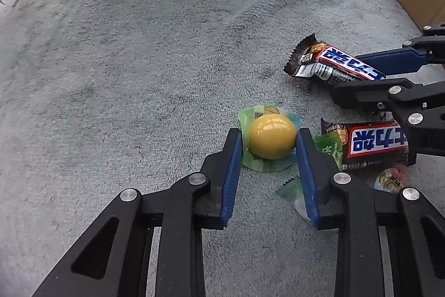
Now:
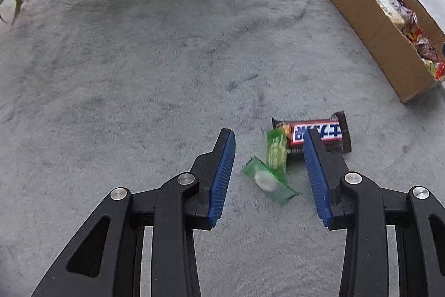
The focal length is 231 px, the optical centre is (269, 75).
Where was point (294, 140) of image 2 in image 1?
[353, 152]
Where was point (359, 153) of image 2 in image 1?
[423, 165]
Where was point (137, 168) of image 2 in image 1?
[131, 183]
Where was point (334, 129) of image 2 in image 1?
[400, 135]
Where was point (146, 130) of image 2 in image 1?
[146, 131]
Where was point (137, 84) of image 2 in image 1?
[139, 69]
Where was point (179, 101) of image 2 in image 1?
[194, 92]
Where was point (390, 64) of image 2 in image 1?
out of view
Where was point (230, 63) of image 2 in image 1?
[264, 43]
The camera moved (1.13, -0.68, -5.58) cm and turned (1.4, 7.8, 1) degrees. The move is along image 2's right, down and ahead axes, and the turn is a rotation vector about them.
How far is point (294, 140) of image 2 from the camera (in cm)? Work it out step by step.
Same point in image 1: (353, 152)
Lens distortion: too large to triangulate
Depth by eye: about 18.0 cm
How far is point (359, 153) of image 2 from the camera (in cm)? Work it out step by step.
Same point in image 1: (423, 165)
Lens distortion: too large to triangulate
Depth by eye: about 21.5 cm
